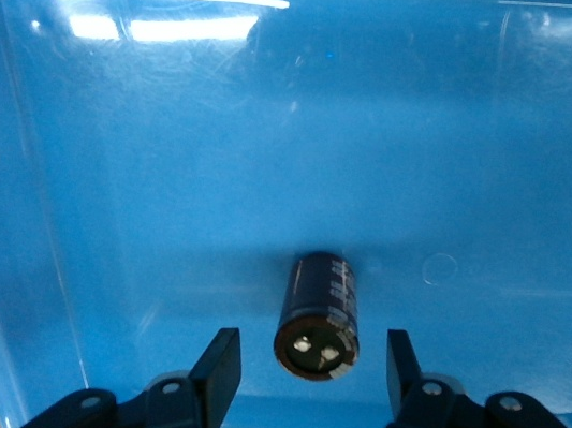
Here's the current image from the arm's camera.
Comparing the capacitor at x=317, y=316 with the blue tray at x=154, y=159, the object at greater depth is the blue tray.
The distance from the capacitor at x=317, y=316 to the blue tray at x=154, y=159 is 9.1 centimeters.
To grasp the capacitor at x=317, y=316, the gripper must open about 2.8 centimeters.
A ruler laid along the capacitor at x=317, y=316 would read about 5.2 centimeters.
